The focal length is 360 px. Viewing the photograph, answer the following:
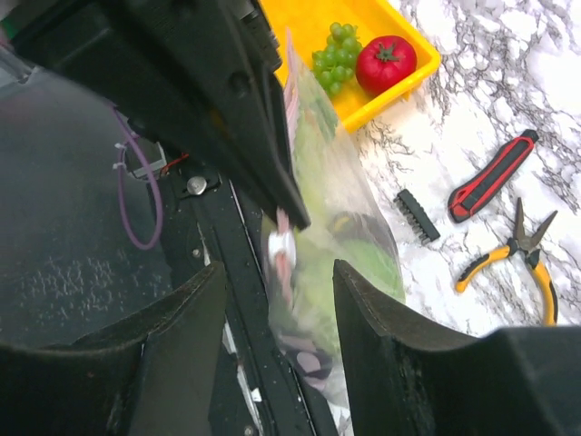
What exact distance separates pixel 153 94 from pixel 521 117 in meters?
0.524

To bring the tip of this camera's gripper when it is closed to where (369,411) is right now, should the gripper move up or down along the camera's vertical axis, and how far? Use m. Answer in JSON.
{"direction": "down", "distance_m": 0.023}

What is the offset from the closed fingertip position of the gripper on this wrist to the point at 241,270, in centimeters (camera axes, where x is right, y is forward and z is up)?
(-6.6, 34.7, -5.0)

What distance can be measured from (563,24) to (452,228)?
34.8 centimetres

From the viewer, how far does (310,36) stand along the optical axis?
1.866ft

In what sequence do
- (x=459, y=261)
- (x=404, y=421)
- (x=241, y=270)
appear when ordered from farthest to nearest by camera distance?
(x=241, y=270) > (x=459, y=261) > (x=404, y=421)

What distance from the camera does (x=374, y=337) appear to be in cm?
7.3

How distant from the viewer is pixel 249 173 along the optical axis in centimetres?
15.4

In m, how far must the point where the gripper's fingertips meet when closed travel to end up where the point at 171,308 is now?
0.062

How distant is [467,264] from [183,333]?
44.0cm

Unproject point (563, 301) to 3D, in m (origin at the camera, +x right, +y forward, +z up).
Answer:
(0.324, 0.422, -0.097)

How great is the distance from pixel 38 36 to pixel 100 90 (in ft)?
0.064

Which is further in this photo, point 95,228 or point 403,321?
point 95,228

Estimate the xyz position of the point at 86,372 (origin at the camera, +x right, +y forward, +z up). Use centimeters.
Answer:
(-2.8, 4.8, -2.1)

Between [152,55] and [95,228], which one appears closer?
[152,55]

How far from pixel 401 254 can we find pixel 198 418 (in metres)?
0.402

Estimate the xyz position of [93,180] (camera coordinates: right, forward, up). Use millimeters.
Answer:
(-319, 566, 64)

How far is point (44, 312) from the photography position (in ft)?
1.723

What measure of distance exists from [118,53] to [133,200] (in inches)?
18.98

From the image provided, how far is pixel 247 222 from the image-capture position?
51.4 cm

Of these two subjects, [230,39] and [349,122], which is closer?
[230,39]

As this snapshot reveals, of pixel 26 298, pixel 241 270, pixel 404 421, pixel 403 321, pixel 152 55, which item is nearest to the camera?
pixel 404 421

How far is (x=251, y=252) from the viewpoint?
0.502m

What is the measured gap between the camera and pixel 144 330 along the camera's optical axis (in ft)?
0.252

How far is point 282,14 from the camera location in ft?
1.931

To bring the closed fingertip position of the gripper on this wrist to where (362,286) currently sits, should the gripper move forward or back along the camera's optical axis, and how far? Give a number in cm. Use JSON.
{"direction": "back", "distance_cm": 4.0}

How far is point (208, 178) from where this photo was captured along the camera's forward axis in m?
0.532
